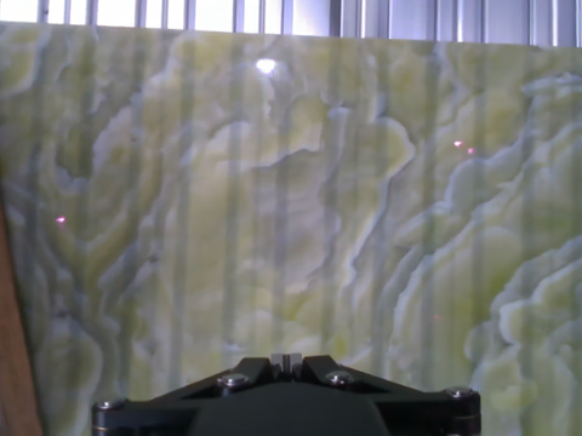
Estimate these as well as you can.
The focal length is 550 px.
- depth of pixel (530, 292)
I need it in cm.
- 44.0 centimetres
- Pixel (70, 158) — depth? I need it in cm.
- 44.3 centimetres
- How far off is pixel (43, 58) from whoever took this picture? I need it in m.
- 0.447 metres
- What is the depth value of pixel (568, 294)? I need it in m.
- 0.440 metres
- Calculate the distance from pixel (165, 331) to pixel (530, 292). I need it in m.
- 0.293 metres
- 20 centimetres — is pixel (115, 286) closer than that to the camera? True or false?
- false
